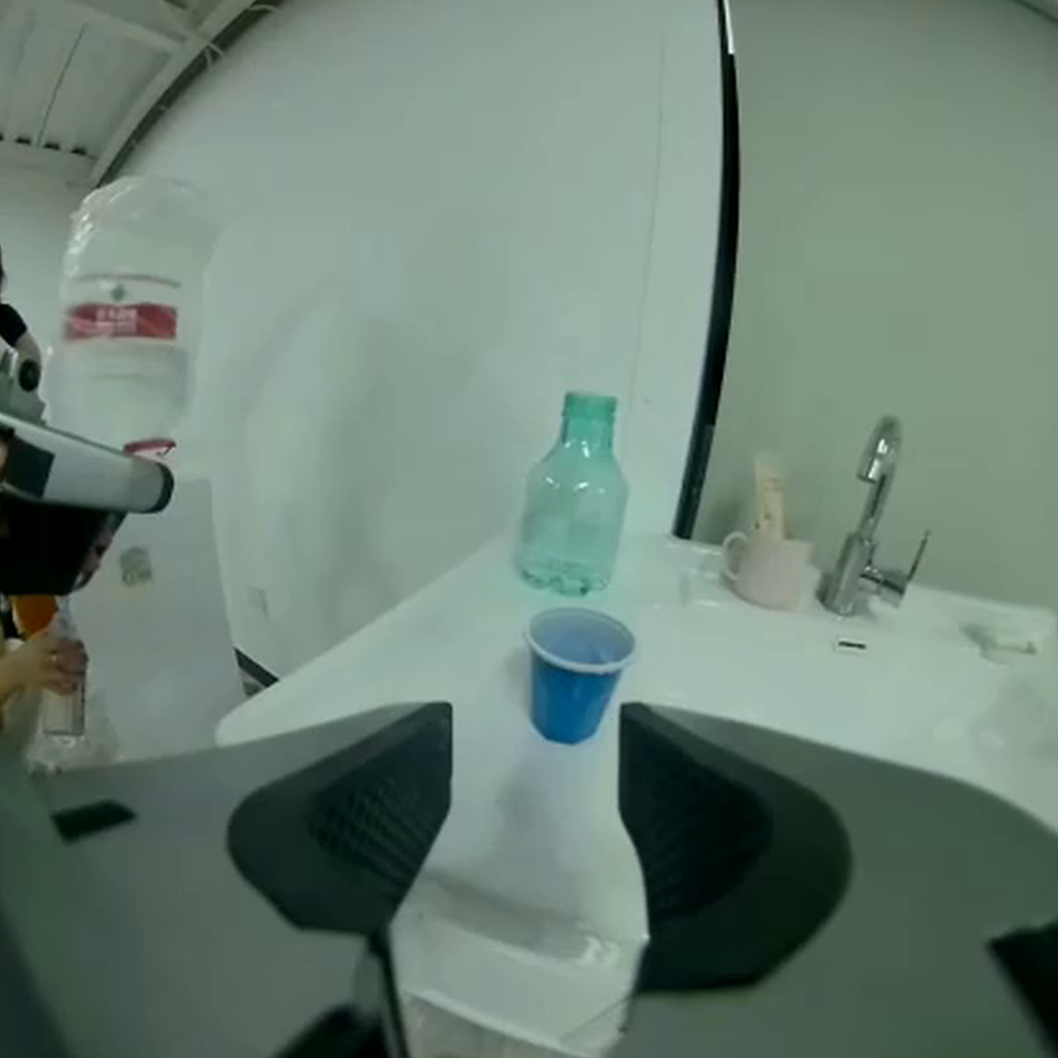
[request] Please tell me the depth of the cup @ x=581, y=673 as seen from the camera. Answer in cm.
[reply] about 22 cm
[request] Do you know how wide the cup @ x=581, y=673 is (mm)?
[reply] about 55 mm
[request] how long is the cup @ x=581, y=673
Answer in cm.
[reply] about 9 cm
